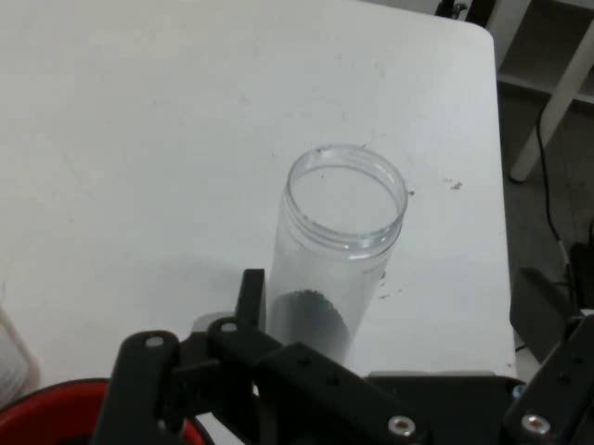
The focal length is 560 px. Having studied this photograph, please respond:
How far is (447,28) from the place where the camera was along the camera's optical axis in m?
0.675

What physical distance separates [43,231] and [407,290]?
0.967 feet

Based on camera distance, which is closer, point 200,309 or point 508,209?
point 200,309

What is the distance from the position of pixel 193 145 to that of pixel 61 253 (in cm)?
15.3

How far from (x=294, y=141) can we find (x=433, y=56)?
0.714 ft

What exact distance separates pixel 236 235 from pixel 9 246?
175 mm

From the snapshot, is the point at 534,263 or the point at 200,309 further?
the point at 534,263

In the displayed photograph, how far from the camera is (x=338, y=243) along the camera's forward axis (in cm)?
25.6

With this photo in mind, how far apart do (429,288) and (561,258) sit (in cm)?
85.1

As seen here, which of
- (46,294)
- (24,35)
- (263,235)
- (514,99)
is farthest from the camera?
(514,99)

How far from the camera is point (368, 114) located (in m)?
0.571

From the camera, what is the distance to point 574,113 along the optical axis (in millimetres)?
1434

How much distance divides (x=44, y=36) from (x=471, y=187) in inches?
18.22

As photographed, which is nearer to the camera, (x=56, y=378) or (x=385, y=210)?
(x=385, y=210)

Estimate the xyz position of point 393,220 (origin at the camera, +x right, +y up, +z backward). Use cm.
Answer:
(4.5, 0.1, -26.4)

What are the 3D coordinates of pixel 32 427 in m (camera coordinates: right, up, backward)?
(-0.149, -0.117, -0.320)

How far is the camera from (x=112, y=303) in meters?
0.419

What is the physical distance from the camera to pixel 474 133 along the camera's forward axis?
568 mm

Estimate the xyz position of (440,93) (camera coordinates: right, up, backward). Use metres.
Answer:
(0.152, 0.138, -0.602)

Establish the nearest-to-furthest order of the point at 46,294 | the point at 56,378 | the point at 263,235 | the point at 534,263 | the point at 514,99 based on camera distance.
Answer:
the point at 56,378 → the point at 46,294 → the point at 263,235 → the point at 534,263 → the point at 514,99

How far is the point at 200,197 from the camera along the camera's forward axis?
48.6cm

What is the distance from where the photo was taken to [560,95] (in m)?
1.078

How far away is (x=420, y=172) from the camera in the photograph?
52.8 cm
